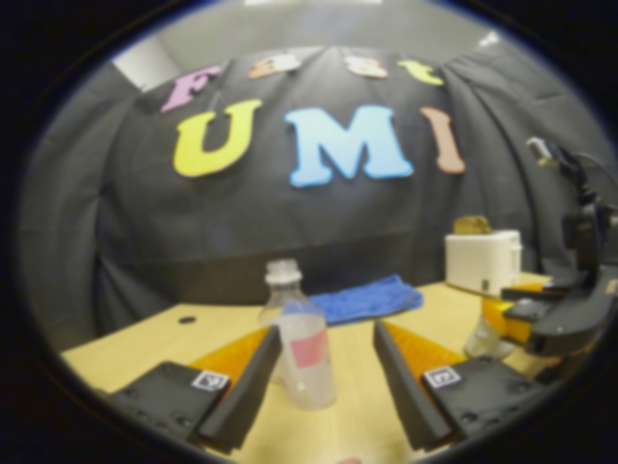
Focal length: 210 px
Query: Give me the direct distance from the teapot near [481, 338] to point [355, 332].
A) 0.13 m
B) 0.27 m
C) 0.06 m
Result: B
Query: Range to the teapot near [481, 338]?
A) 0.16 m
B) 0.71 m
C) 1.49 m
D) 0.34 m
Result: A
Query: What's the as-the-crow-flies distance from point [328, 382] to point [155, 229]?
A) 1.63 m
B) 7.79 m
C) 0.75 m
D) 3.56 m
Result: C
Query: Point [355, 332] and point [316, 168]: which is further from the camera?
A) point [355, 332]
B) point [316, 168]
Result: B
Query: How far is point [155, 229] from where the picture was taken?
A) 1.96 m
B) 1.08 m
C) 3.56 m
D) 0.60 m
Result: D
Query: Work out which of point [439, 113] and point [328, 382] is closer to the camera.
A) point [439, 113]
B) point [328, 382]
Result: B
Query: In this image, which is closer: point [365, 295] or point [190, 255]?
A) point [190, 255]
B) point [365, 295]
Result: B
